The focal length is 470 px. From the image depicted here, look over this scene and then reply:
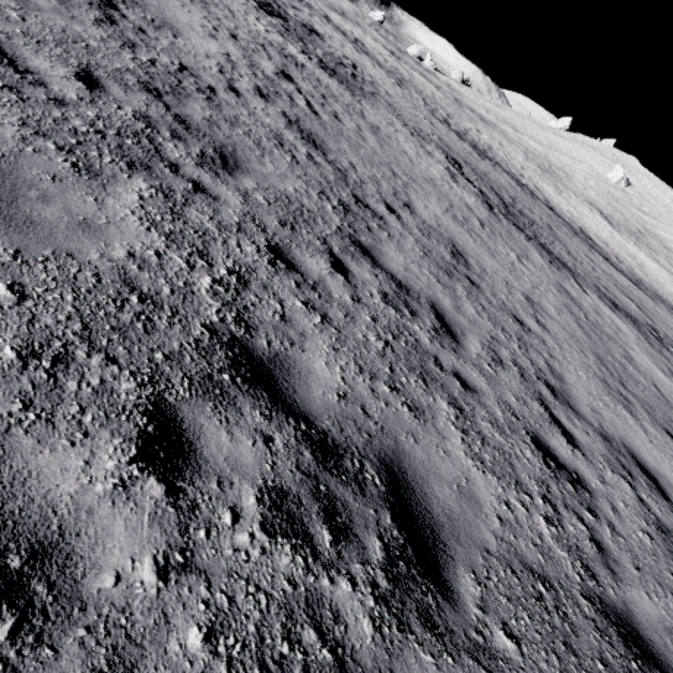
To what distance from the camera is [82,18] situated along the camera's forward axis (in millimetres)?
8033

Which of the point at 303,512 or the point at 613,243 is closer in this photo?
the point at 303,512

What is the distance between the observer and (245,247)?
213 inches

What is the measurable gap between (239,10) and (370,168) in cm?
1114

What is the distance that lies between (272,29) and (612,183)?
63.1m

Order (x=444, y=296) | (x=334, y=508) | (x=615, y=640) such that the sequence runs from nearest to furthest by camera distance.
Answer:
(x=334, y=508) < (x=615, y=640) < (x=444, y=296)

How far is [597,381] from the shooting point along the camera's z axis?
31.0ft

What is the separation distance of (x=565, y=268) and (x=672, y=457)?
10487 mm

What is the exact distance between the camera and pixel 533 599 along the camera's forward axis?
3.71 m

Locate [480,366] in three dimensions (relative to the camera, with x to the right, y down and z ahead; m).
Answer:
(2.11, 0.43, 6.71)

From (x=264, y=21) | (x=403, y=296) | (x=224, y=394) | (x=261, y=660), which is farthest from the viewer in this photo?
(x=264, y=21)

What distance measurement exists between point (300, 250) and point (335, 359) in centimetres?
201

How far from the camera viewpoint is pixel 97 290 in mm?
3612

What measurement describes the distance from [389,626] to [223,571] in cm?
109

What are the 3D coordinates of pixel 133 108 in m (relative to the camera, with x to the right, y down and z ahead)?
(-2.75, -3.11, 6.54)

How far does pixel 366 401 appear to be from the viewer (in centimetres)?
451

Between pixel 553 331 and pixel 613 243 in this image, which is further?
pixel 613 243

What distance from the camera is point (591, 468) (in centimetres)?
624

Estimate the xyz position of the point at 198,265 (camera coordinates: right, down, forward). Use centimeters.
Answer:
(-134, -69, 465)

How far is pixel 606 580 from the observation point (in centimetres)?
452

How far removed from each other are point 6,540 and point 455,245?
33.8 ft

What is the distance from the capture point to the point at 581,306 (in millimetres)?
14080

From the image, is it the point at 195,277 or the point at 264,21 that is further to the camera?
the point at 264,21
